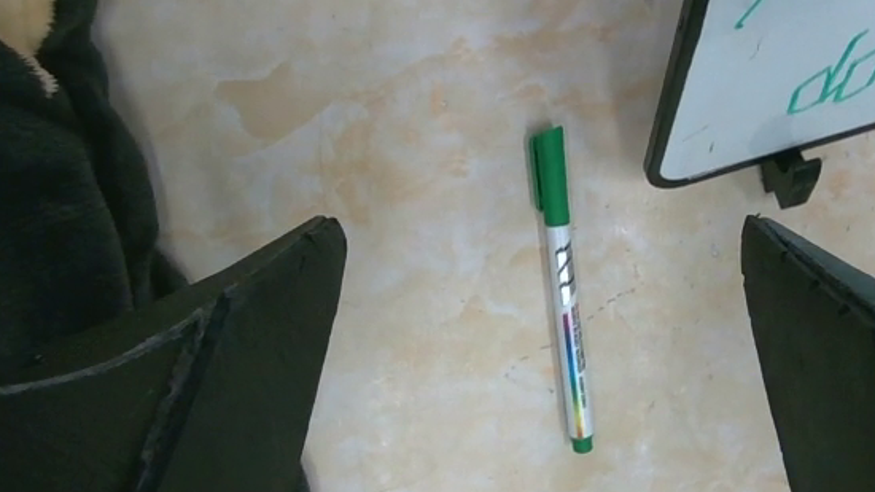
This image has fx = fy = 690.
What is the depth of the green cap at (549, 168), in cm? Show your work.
Physical size ≈ 4.1 cm
Opposite edges: (547, 132), (553, 227)
Apparent size = √((553 − 547)² + (227 − 132)²) = 95 px
Distance = focal length × physical size ÷ apparent size = 690 × 4.1 ÷ 95 = 29.8 cm
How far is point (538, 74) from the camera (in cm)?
29.9
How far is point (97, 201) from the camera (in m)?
0.218
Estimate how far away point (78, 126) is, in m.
0.225
